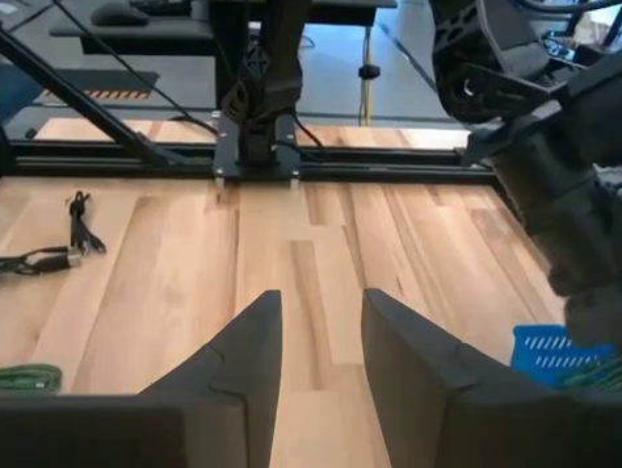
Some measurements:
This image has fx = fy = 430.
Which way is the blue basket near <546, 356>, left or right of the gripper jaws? right
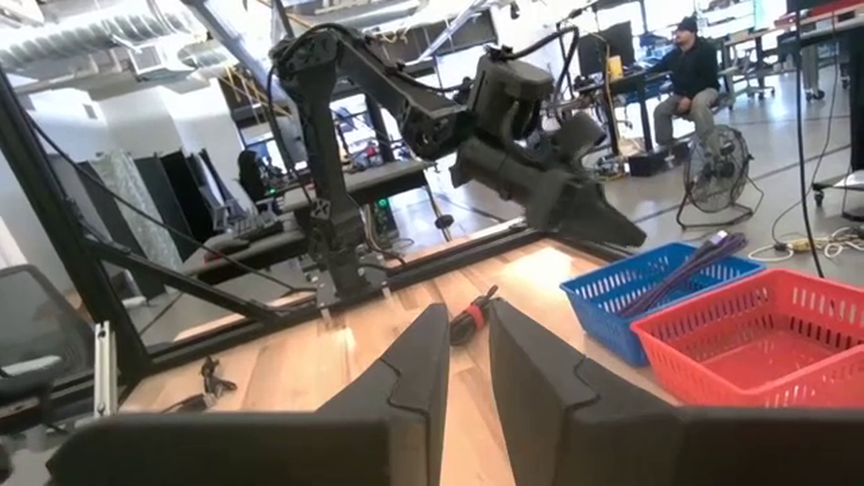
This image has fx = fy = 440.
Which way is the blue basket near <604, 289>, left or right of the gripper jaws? right
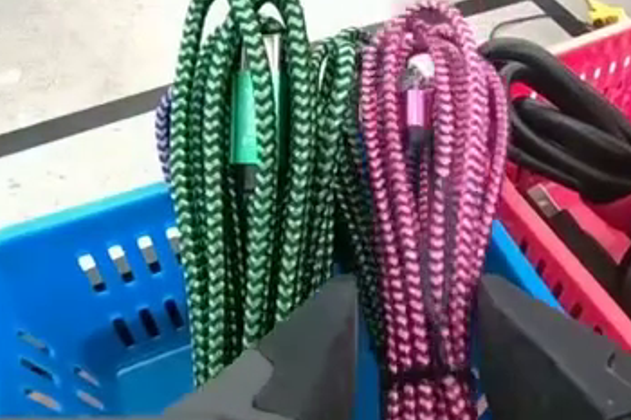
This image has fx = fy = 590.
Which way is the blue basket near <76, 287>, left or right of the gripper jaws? left
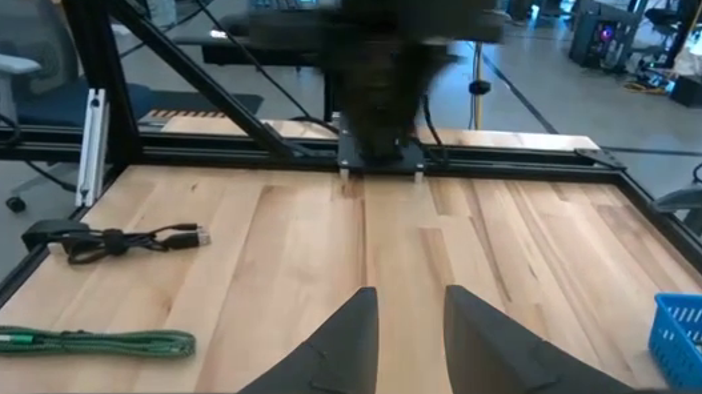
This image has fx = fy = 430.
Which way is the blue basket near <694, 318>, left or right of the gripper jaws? right
